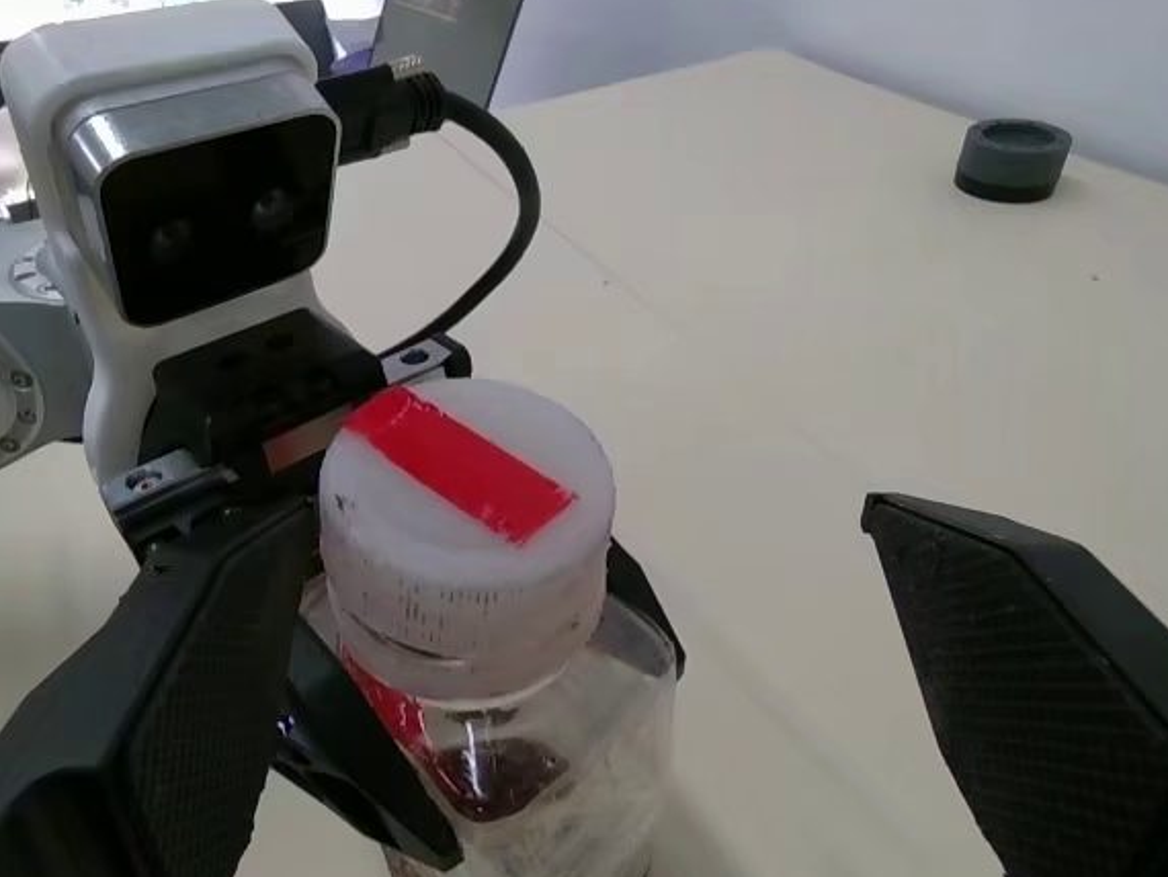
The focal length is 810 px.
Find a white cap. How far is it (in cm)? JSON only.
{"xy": [466, 589], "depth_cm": 9.4}
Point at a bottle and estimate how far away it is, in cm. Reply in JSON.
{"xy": [519, 685], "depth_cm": 10.7}
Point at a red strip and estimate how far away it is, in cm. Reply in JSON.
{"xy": [425, 443], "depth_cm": 10.9}
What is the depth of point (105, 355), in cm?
15.6
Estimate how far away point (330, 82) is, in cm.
14.5
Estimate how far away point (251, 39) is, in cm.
12.5
